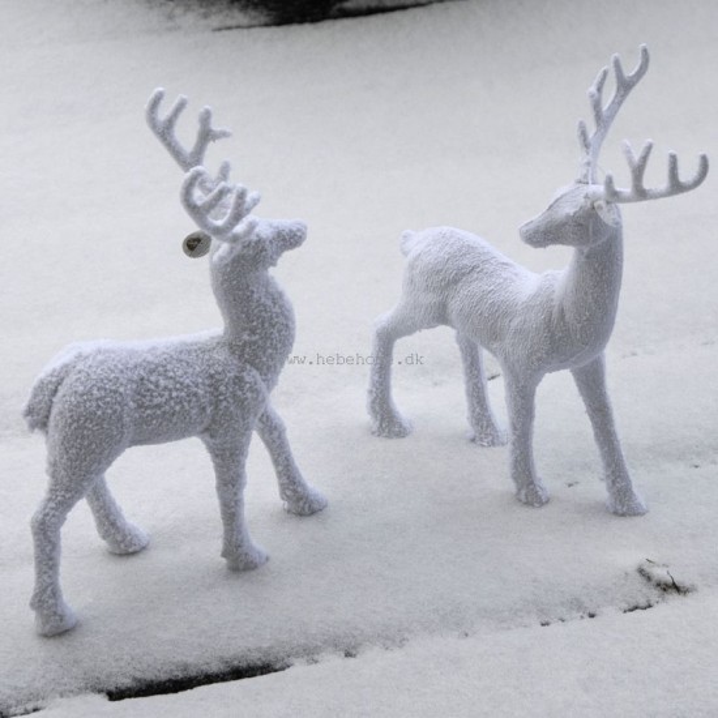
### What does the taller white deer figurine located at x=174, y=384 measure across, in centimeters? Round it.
roughly 11cm

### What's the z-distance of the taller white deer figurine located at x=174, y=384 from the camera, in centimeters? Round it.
roughly 61cm

